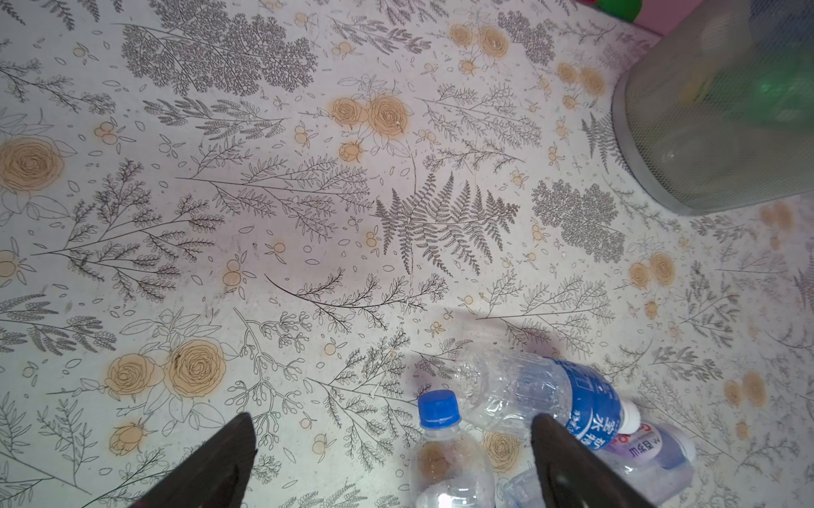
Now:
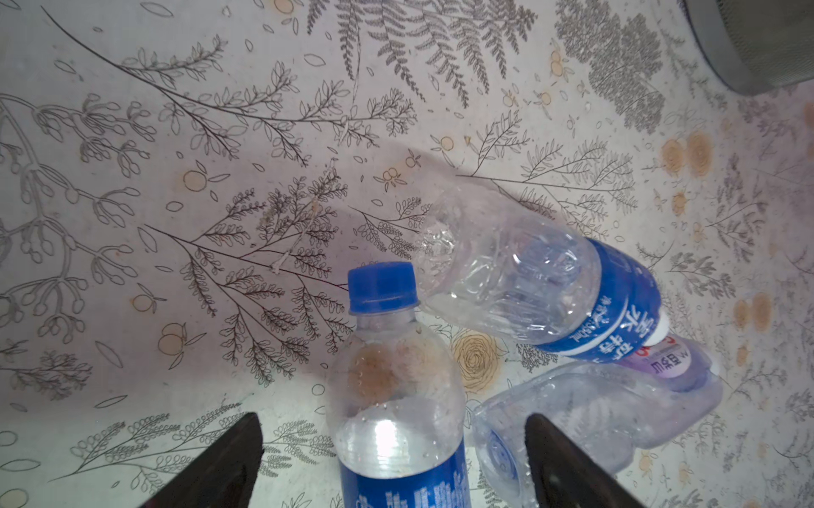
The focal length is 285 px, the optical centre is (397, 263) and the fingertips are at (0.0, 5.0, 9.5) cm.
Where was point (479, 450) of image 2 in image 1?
out of view
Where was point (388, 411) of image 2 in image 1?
[445, 488]
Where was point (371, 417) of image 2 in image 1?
[434, 491]
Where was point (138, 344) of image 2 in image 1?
[303, 448]
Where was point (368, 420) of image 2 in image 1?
[433, 494]
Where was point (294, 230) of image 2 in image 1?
[381, 369]
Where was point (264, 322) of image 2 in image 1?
[367, 430]
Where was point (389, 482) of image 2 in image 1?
out of view
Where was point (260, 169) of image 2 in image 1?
[362, 336]
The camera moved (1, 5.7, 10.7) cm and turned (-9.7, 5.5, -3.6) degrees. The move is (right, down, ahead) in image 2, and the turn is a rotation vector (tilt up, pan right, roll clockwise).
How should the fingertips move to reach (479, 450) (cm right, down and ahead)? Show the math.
Match in image 1: out of view, so can't triangulate
Depth by eye ≈ 16.6 cm
Right of the camera ≈ 4.8 cm
Down from the camera ≈ 10.2 cm
From the fingertips = (right, down, depth) - fingertips = (4.8, 10.2, 16.6) - (0.0, 5.0, 9.5) = (4.8, 5.2, 7.1) cm
Between the fingers? no
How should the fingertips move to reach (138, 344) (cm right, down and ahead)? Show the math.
Match in image 1: (303, 448)
Lens distortion: small
With the camera's turn undone = (303, 448) rotated by (9.7, -5.5, 3.6) degrees = (272, 384)
Disparity in x = 272 - 138 = 134 px
Pixels from centre = 272 - 397 = -125 px
Depth = (focal length * move right - pixels from centre * move ahead) / disparity = (285 * 1 - (-125) * 10.7) / 134 = (285 - (-1337.5)) / 134 = 1622.5 / 134 = 12.1 cm
Right of the camera ≈ -11.0 cm
Down from the camera ≈ 3.2 cm
From the fingertips = (right, down, depth) - fingertips = (-11.0, 3.2, 12.1) - (0.0, 5.0, 9.5) = (-11.0, -1.8, 2.6) cm
Between the fingers? no
